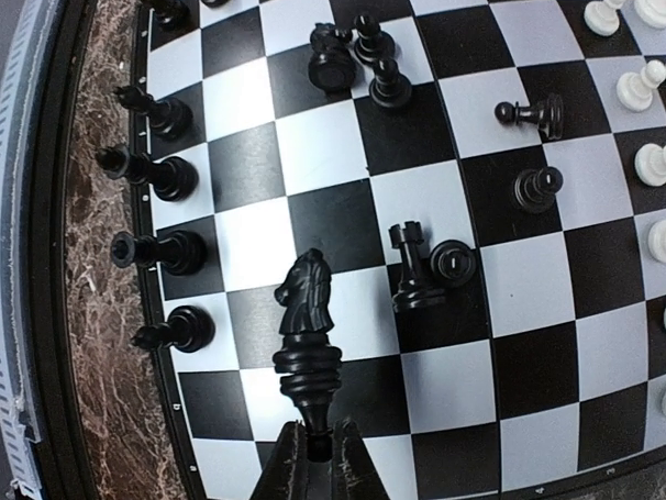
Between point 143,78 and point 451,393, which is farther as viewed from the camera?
point 143,78

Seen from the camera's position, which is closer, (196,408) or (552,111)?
(552,111)

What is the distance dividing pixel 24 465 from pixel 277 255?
0.29 m

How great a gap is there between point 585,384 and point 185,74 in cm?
21.2

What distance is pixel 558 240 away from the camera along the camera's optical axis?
0.12m

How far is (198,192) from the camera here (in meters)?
0.15

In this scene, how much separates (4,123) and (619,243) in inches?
15.75

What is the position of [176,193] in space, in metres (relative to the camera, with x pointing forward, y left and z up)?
(0.144, 0.064, 0.023)

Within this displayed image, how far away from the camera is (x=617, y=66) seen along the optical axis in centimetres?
10.9

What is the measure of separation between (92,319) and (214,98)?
0.14 meters

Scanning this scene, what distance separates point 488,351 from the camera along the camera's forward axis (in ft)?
0.40

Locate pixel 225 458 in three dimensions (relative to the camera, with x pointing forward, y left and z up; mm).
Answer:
(142, 46, -91)

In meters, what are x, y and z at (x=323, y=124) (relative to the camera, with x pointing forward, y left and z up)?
(0.137, 0.003, 0.047)

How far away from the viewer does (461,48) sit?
0.410ft

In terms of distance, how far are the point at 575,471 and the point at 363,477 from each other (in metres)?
0.11

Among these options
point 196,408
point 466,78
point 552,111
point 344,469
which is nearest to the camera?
point 344,469

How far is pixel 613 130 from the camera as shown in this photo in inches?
4.34

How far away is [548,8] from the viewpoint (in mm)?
116

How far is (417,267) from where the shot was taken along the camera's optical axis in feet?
0.39

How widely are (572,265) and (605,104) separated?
0.209 ft

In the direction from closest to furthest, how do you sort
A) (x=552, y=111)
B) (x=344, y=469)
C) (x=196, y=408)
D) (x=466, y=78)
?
(x=344, y=469) → (x=552, y=111) → (x=466, y=78) → (x=196, y=408)

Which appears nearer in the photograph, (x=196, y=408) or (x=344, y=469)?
(x=344, y=469)

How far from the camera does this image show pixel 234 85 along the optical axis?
14.6 centimetres
